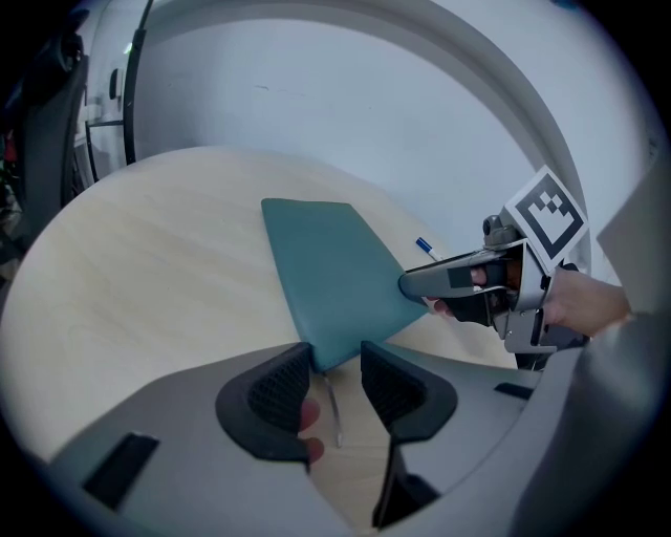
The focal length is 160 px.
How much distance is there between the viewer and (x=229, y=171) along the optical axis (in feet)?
0.86

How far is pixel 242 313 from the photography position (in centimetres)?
11.0

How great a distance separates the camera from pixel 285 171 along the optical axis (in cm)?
36.2

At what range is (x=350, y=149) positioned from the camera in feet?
1.90

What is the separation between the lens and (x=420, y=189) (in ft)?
2.09

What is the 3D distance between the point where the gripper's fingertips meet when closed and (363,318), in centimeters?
2.4

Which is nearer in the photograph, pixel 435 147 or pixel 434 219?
pixel 435 147

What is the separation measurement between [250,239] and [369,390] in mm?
177

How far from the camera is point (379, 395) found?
0.246ft

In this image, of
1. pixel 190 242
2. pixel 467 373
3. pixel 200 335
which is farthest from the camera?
pixel 190 242

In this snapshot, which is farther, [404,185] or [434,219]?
[434,219]

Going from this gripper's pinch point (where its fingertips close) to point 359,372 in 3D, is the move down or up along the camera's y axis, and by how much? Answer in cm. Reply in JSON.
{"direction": "down", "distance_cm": 2.7}

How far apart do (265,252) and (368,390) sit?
5.99 inches

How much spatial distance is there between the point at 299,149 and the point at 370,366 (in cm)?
80.1

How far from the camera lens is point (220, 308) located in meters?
0.10

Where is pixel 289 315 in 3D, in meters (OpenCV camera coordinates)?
(-0.038, 0.039, 0.122)

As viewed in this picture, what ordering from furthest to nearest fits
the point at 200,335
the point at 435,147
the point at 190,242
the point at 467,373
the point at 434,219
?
the point at 434,219 > the point at 435,147 > the point at 190,242 > the point at 200,335 > the point at 467,373

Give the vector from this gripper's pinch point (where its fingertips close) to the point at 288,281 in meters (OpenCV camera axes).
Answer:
(-0.049, -0.041, 0.023)

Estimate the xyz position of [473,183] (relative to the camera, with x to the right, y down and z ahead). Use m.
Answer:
(0.651, -0.402, 0.560)

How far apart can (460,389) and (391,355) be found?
40 mm

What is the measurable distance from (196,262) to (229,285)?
0.141 feet

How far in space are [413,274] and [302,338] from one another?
0.409 feet

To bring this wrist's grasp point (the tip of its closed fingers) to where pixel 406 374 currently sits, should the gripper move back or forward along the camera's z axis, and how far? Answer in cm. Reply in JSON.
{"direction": "back", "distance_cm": 5.3}

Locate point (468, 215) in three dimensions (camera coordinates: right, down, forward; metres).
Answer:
(0.687, -0.271, 0.666)

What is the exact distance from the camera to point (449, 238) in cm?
77.0

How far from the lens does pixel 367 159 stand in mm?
599

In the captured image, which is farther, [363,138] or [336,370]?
[363,138]
